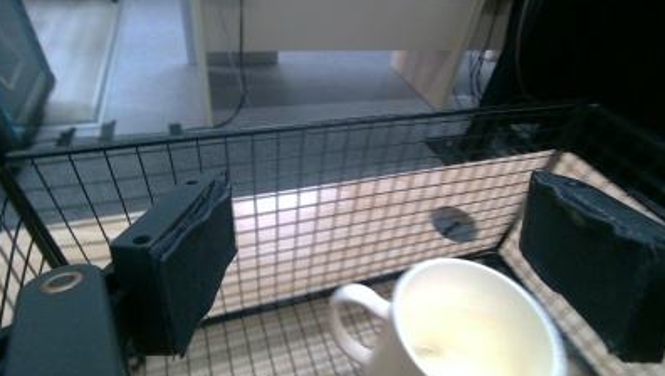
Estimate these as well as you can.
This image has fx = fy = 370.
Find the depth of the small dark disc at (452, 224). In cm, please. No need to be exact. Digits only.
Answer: 37
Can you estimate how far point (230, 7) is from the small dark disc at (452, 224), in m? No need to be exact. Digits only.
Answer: 1.26
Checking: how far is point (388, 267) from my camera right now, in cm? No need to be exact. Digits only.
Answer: 32
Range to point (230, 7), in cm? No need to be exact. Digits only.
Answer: 131
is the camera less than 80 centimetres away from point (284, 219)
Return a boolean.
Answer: true
